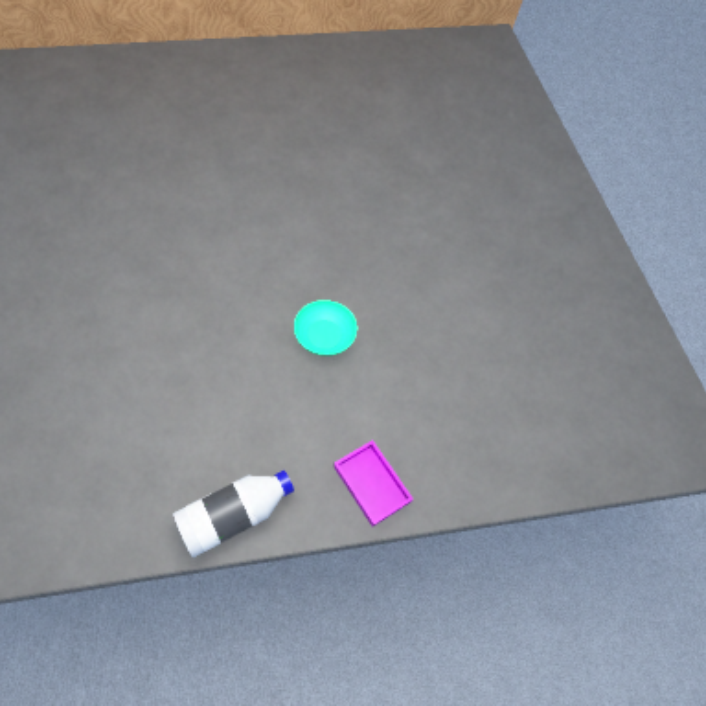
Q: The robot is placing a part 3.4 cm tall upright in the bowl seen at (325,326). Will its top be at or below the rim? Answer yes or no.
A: no
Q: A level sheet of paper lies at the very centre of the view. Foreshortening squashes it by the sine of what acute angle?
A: 60°
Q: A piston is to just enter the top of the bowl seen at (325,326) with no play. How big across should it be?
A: 9.0 cm
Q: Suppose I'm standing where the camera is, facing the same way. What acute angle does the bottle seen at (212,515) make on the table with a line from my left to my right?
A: 30°
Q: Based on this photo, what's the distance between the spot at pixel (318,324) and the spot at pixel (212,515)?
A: 33.0 cm
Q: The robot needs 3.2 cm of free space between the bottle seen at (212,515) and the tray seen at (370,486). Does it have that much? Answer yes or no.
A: yes
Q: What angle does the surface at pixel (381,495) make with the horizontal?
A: 0°
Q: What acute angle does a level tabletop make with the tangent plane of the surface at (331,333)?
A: 3°
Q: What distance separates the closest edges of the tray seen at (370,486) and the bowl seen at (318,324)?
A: 13.6 cm
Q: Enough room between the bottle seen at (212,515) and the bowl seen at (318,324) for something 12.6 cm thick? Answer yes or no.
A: yes
